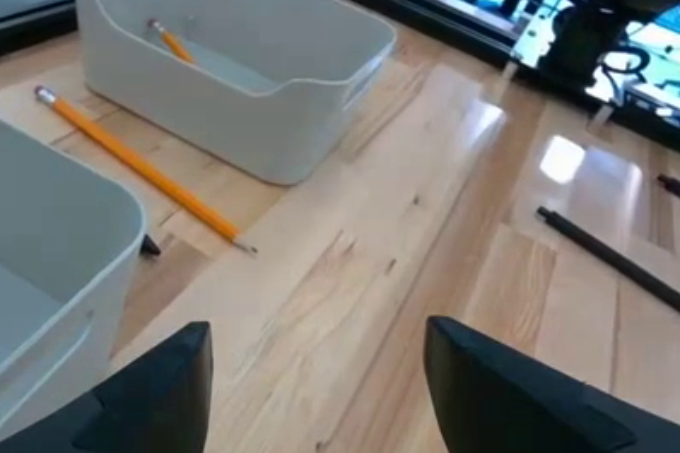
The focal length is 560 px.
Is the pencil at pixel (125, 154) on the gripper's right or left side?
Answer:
left
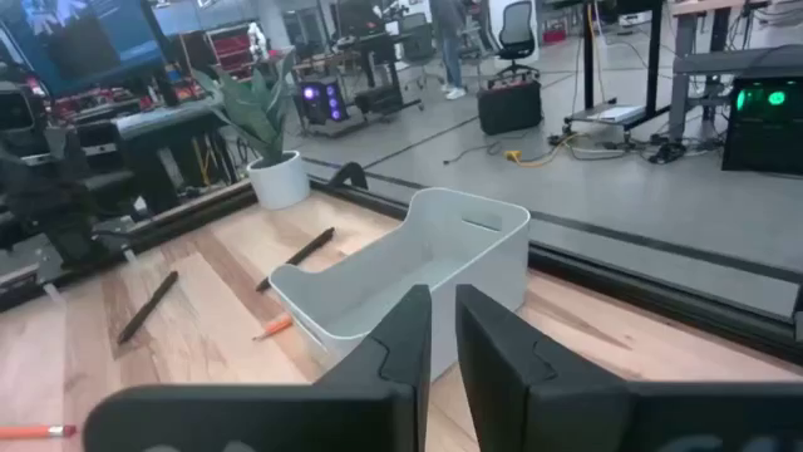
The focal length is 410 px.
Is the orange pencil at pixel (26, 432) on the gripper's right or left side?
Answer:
left
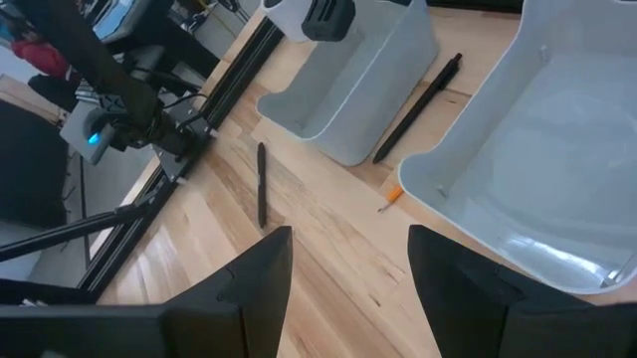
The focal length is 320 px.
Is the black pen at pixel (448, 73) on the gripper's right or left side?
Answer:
right
